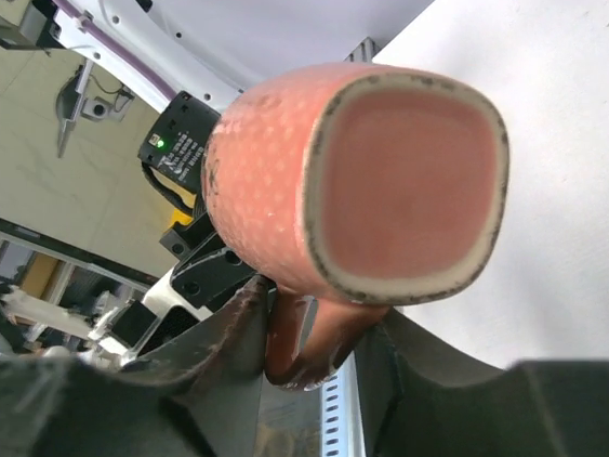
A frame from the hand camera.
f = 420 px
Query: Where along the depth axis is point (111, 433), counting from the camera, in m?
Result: 0.031 meters.
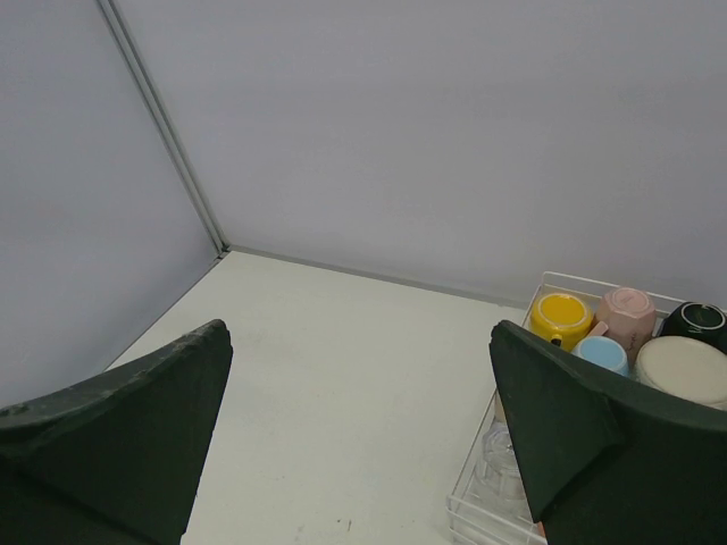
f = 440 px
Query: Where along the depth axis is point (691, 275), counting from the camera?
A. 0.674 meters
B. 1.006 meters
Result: A. 0.674 meters
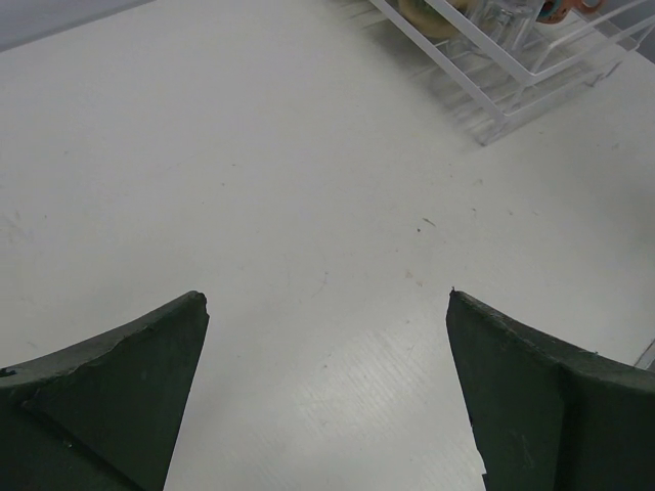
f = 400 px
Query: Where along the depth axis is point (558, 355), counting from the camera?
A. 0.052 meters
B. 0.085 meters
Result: B. 0.085 meters
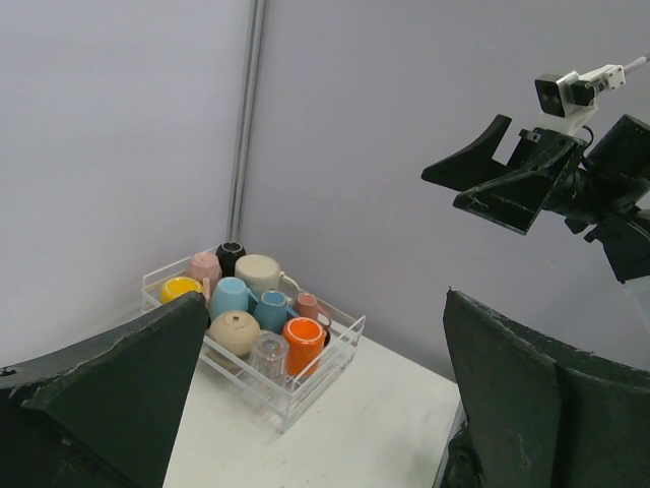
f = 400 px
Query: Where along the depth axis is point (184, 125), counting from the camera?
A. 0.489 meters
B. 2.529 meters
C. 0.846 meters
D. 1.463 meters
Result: C. 0.846 meters
